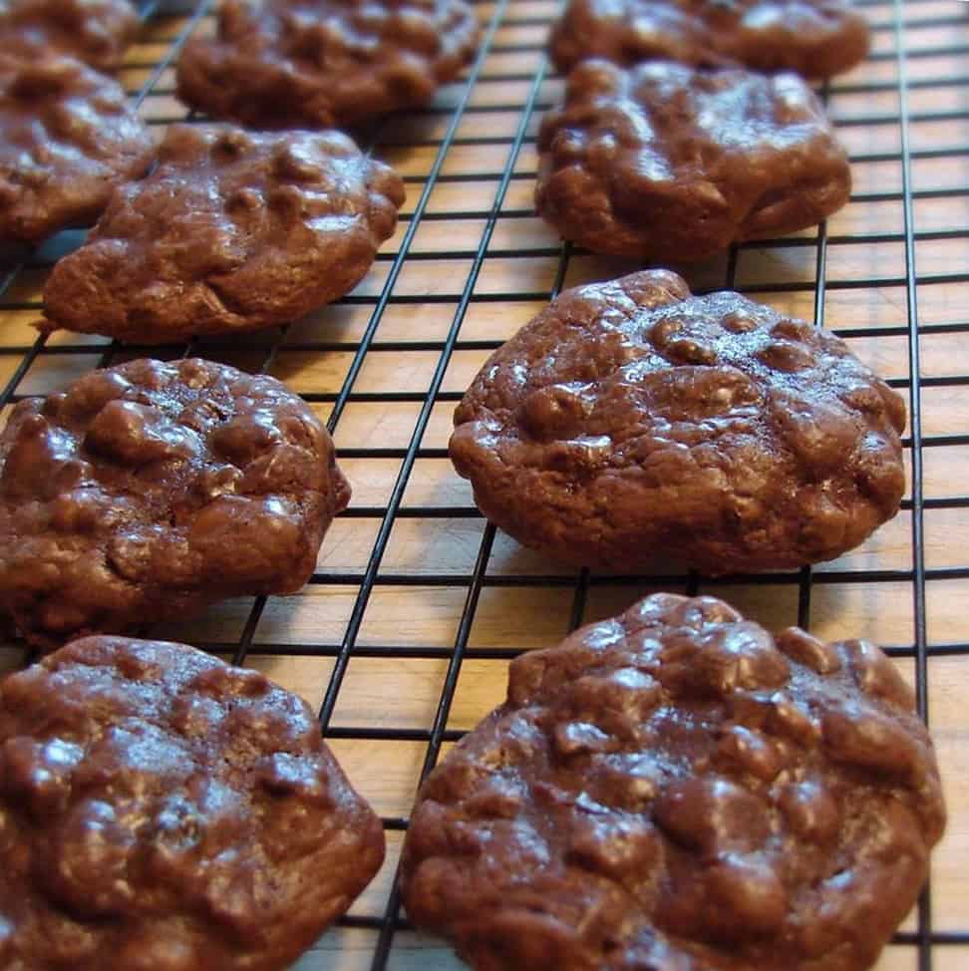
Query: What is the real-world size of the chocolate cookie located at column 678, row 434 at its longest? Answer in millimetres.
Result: That's around 73 mm.
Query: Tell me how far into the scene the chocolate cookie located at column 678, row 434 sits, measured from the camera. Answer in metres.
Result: Depth: 0.314 m.
